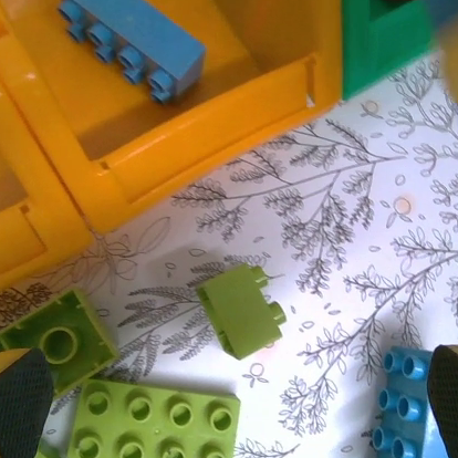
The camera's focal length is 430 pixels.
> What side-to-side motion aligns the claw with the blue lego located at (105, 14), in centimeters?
That's 5.3 cm left.
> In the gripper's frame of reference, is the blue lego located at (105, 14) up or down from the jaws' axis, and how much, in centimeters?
For the arm to point straight at the blue lego located at (105, 14), its up/down shift in the tool frame is 6.7 cm up.
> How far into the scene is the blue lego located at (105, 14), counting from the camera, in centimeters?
Its depth is about 17.5 cm.
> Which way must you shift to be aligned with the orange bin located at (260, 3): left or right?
Right, I think.
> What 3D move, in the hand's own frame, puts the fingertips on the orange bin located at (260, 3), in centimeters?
Go 1.1 cm right, 7.1 cm up and 13.9 cm forward.
